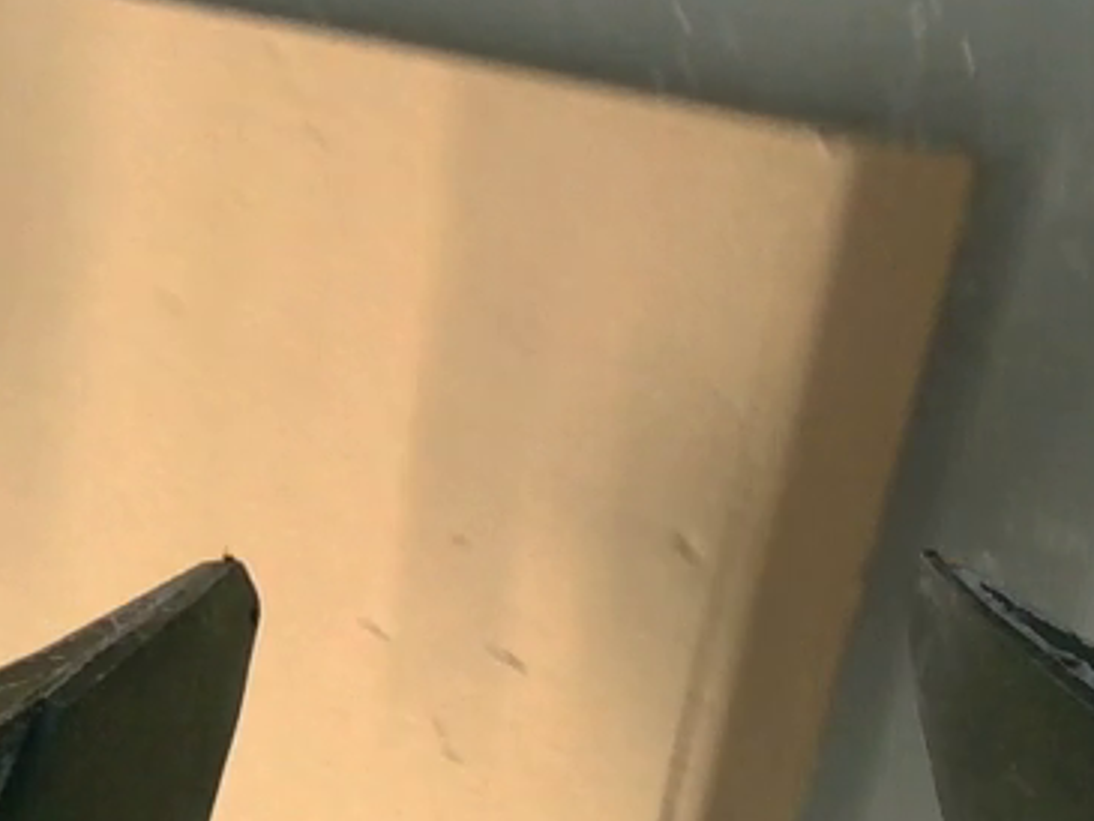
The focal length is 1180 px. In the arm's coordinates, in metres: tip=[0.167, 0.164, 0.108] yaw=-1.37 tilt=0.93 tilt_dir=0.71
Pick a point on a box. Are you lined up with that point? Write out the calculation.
Box: at (340, 474)
Going straight down, the gripper lands at: (706, 538)
Offset right in the picture ≈ -0.076 m
Offset up in the picture ≈ 0.004 m
Picture right, in the arm's axes = (cos(yaw), sin(yaw)) = (cos(-1.37), sin(-1.37)) = (0.199, -0.980)
Picture up, in the arm's axes = (-sin(yaw), cos(yaw)) = (0.980, 0.199)
Move = offset right * picture right + offset up * picture up = -0.076 * (0.199, -0.980) + 0.004 * (0.980, 0.199) = (-0.011, 0.075) m
Target = tip + move = (0.167, 0.164) + (-0.011, 0.075) = (0.156, 0.239) m
Distance to move = sqrt((-0.011)^2 + 0.075^2) = 0.076 m
Lined up (within 0.02 m)? 0.076 >= 0.02, so no
